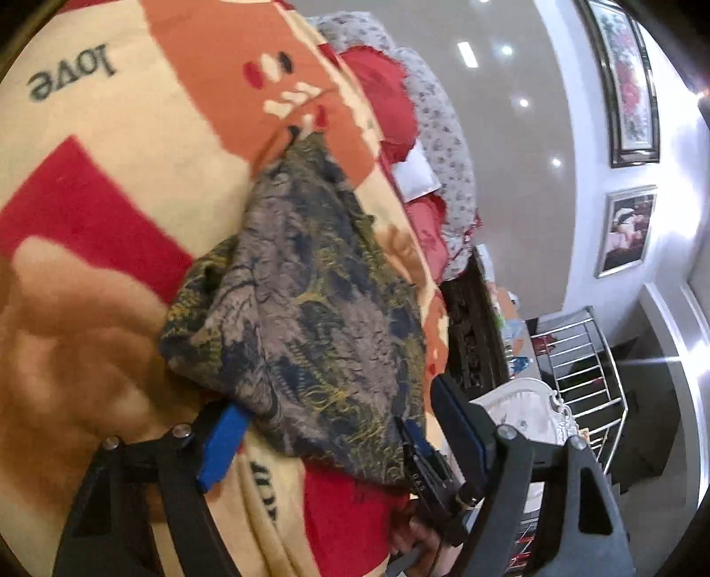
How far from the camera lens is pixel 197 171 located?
0.411 feet

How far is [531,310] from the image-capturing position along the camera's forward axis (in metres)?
1.969

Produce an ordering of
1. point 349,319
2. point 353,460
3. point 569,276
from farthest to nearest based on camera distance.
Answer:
point 569,276 > point 349,319 > point 353,460

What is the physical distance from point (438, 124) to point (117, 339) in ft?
3.724

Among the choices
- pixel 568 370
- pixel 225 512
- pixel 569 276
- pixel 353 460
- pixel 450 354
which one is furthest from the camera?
pixel 568 370

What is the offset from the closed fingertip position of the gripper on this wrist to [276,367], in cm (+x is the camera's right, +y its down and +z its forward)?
(-3.8, 0.1, 1.6)

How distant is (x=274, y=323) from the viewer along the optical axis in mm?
158

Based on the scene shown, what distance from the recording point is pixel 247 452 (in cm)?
11.7

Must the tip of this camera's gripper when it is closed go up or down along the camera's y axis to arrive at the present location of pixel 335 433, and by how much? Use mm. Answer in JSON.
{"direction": "down", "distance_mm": 53}

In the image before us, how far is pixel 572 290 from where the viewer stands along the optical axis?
173.8 cm

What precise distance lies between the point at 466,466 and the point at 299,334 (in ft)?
0.420

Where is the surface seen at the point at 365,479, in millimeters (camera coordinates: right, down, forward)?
(20, 157, 206)

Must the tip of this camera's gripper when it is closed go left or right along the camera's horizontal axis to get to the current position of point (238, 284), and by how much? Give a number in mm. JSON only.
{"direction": "left", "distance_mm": 46}

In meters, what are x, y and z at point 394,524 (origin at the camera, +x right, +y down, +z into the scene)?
(0.060, 0.259, 0.237)

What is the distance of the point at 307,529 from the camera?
131 millimetres

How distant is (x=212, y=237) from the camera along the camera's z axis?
0.436ft

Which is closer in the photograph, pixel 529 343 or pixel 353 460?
pixel 353 460

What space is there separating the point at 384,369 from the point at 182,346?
0.754ft

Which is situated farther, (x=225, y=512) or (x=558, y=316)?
(x=558, y=316)

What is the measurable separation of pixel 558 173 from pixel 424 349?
1.523 m

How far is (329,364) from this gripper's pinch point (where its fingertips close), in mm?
61

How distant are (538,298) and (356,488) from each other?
232.9cm

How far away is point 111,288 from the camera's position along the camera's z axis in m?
0.077

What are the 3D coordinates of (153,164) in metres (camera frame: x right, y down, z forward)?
(-0.094, -0.069, 0.097)

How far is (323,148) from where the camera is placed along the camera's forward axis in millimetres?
250

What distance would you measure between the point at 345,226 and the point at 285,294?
0.139m
